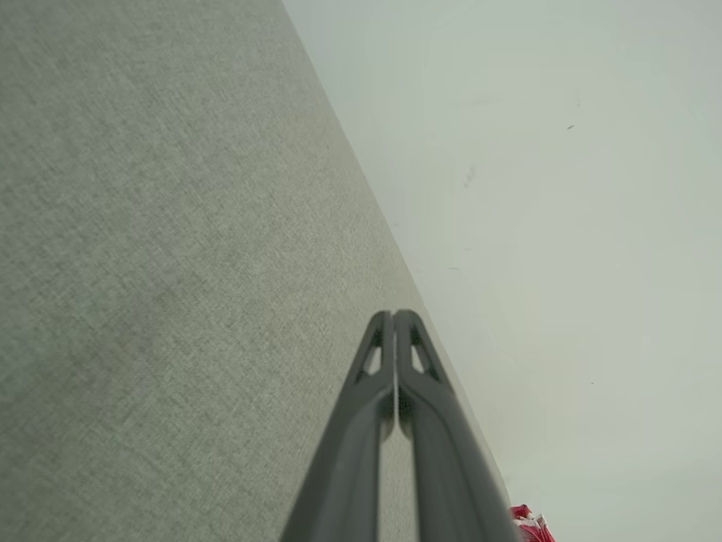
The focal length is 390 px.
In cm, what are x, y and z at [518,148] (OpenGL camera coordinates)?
(23.7, 18.5, -58.0)

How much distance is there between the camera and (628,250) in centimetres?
62.7

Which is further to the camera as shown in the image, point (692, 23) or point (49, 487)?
point (692, 23)

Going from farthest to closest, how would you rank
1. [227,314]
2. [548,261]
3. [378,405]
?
[548,261] > [227,314] > [378,405]

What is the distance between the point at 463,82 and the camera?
1.791ft

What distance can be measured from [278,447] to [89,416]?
7.9cm

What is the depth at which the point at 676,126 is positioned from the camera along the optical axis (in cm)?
50.5

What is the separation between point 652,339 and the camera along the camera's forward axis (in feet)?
2.326

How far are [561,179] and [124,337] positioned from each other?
626 millimetres

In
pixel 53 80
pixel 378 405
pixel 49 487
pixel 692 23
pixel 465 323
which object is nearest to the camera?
pixel 378 405

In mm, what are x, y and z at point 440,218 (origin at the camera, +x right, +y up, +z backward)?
(137, 90, -674)

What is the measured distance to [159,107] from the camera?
161 mm

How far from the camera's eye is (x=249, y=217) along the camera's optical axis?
0.192 m

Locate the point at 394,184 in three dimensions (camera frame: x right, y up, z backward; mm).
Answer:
(55, 144, -657)

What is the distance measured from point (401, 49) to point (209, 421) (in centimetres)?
54.8

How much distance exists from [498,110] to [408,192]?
18.9cm

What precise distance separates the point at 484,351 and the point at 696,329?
1.266 ft

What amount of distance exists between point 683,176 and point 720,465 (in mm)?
723

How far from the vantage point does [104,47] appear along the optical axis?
0.145 m

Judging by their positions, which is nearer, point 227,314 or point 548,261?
point 227,314

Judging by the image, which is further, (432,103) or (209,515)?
(432,103)

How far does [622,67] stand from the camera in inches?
19.33

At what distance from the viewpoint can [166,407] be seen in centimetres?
13.4
